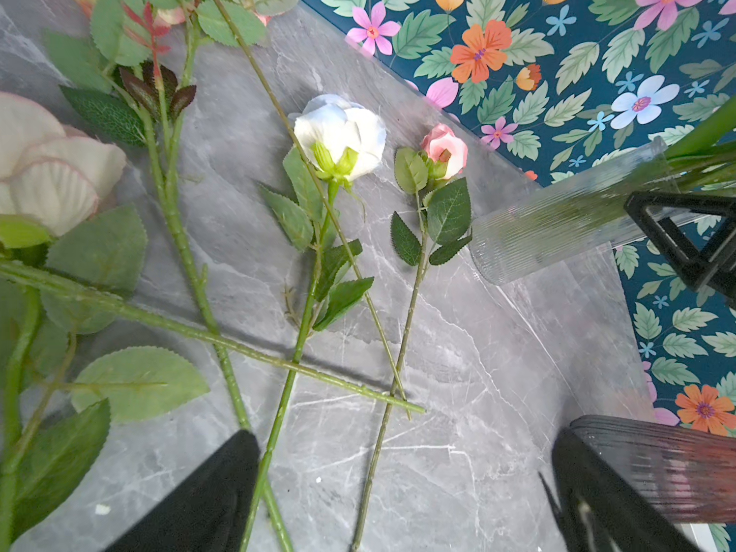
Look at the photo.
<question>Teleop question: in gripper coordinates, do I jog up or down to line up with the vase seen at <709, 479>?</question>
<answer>For pointing at the vase seen at <709, 479>, the required vertical shift in the gripper's frame is down.</answer>
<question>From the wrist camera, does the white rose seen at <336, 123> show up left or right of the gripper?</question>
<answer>Easy: left.</answer>
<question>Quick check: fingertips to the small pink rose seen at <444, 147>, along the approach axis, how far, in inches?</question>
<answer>I'd say 12 in.</answer>
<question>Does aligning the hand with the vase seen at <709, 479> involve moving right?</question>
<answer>Yep</answer>
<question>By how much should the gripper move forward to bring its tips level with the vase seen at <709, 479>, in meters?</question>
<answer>The vase seen at <709, 479> is 0.13 m ahead.</answer>
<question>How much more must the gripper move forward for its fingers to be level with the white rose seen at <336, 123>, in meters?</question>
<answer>0.20 m in the pointing direction.</answer>
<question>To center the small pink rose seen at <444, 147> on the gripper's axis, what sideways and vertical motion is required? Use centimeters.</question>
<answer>The gripper should go 4 cm right and 3 cm up.</answer>
